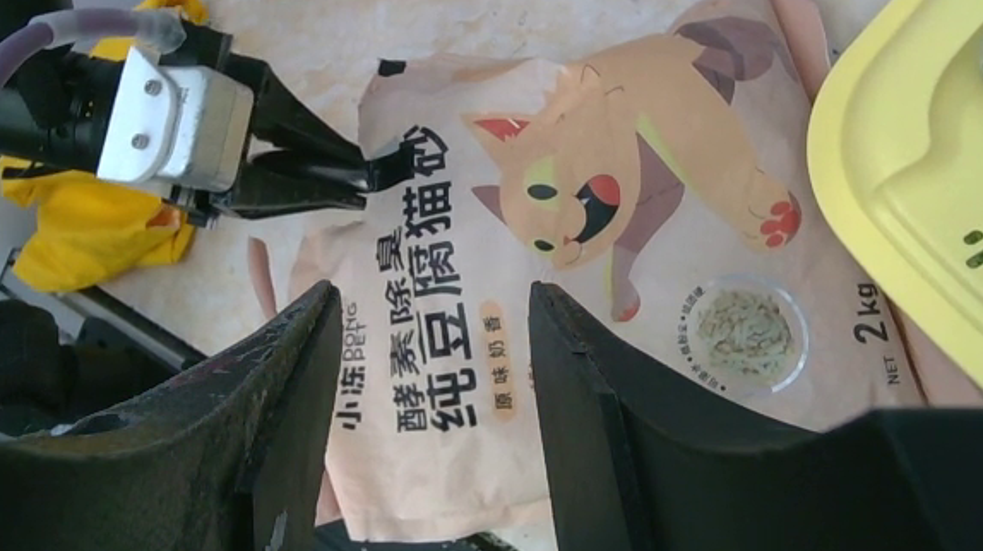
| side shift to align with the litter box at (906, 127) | Right: 0.160m. |
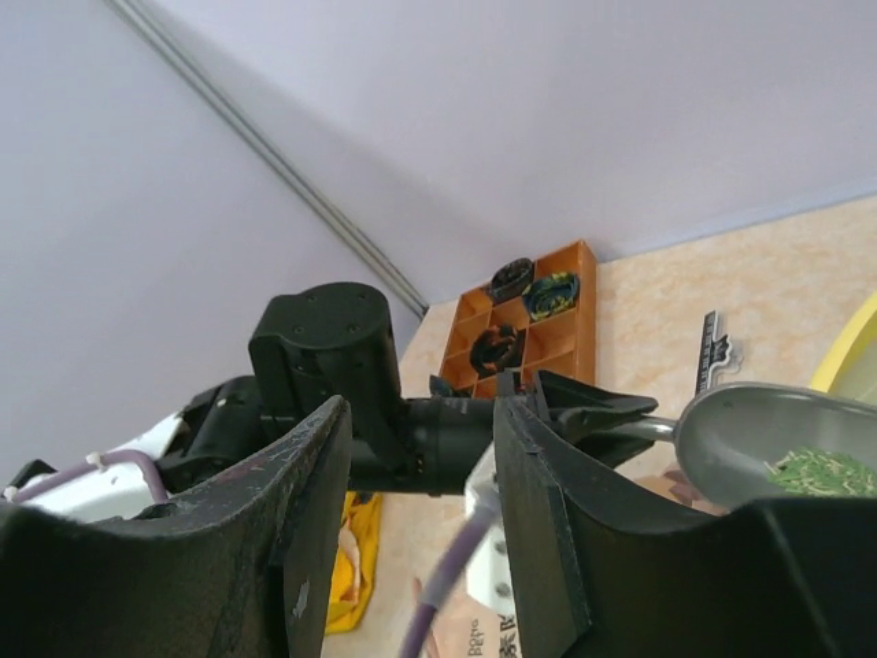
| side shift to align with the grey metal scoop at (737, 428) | Right: 0.188m. |
